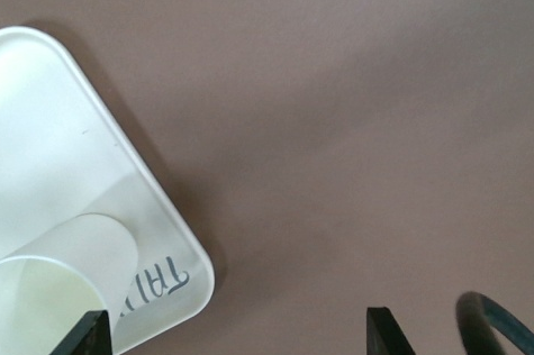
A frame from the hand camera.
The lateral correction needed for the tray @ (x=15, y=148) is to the left.
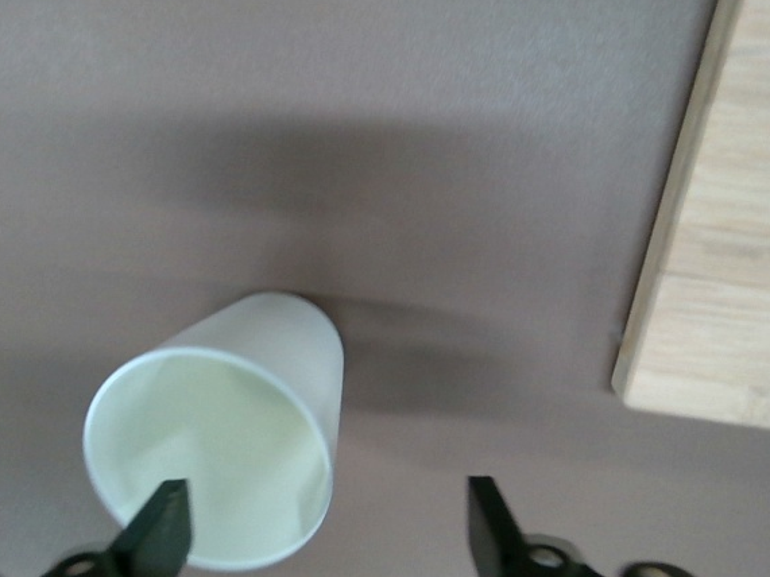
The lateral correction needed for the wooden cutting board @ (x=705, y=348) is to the right.
